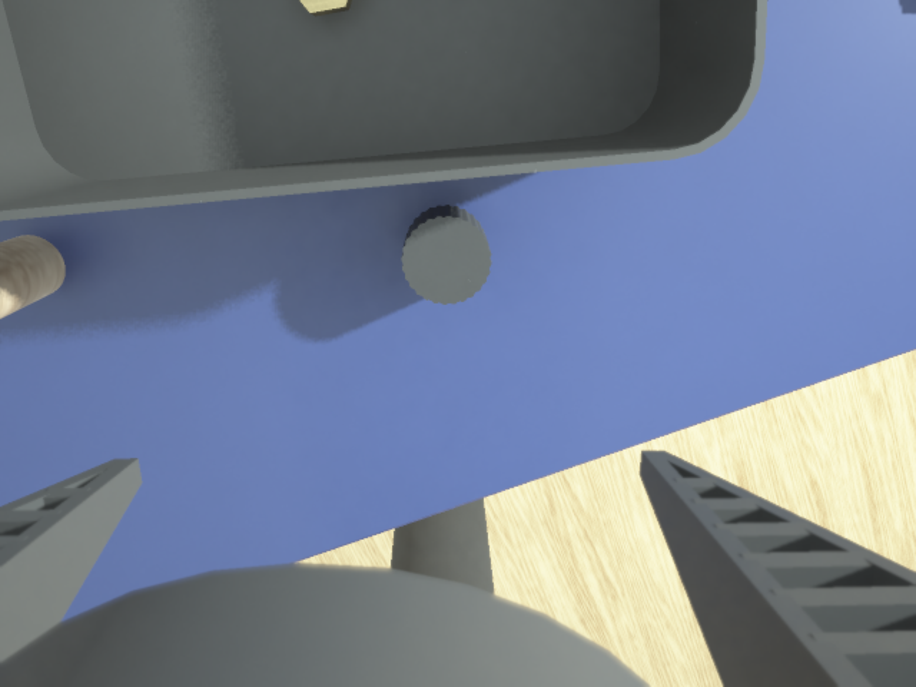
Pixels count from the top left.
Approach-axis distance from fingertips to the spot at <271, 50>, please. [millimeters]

I'd say 138 mm.

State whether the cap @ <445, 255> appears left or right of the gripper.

Right, as far as I can tell.

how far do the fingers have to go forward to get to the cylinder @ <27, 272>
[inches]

Close to 4.6 in.

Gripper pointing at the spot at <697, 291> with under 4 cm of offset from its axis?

no

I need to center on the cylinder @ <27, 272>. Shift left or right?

I'd say left.

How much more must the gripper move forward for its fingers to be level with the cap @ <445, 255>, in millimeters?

116 mm in the pointing direction.

